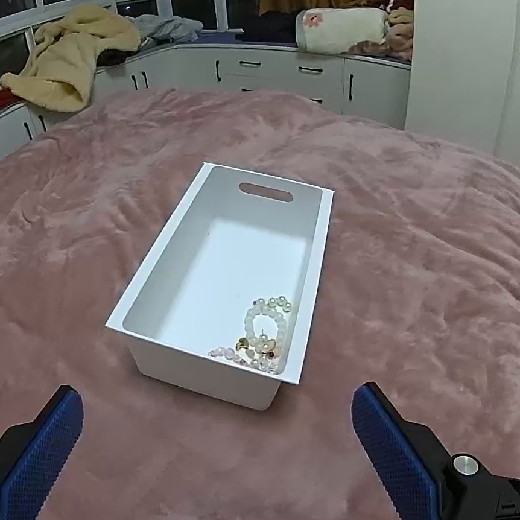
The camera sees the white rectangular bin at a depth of 55 centimetres.
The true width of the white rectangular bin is 18 centimetres.
